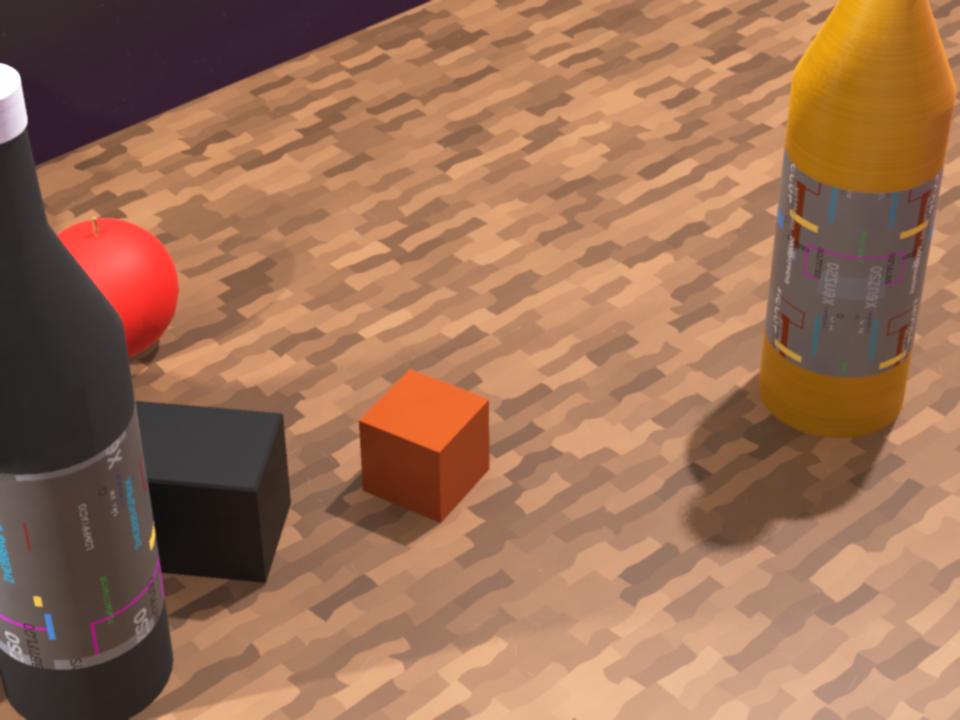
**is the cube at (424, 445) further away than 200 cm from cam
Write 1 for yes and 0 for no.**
0

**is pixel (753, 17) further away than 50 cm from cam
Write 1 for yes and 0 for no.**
1

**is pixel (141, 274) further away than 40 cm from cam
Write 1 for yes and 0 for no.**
1

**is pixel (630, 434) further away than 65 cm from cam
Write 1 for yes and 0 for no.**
1

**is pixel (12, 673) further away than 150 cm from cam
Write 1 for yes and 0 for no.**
0

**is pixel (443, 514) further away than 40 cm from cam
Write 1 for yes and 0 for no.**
1

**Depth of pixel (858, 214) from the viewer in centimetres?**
90.2

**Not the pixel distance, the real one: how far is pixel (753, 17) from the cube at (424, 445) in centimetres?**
55.1

